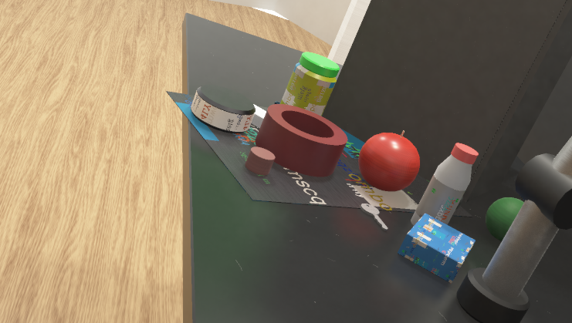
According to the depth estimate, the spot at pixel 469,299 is 30 inches from the camera.
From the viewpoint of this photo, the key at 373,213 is 36 inches away.
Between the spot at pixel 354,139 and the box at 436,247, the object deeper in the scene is the spot at pixel 354,139.
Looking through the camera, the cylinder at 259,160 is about 35 inches away.
